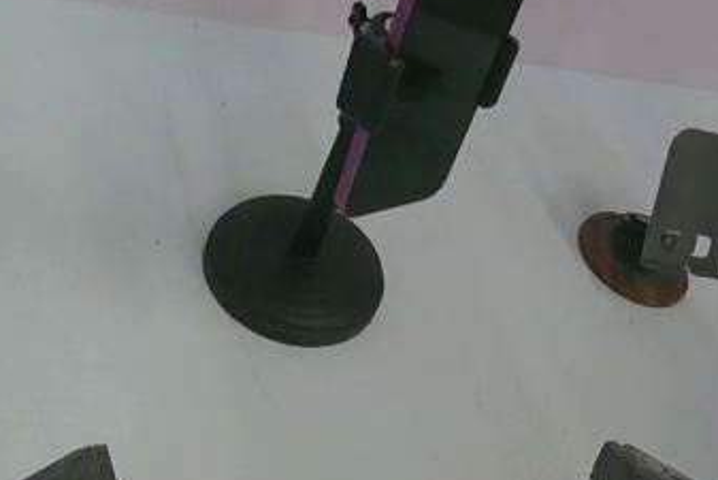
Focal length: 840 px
If the hand keeps moving straight where it points, how far until the fingertips are level with the black phone stand near (290, 265)?
1: 514 mm
2: 271 mm
-> 2: 271 mm
Left of the end effector or right of it, where's the black phone stand near (290, 265)?
1: left
2: right
-> 1: left
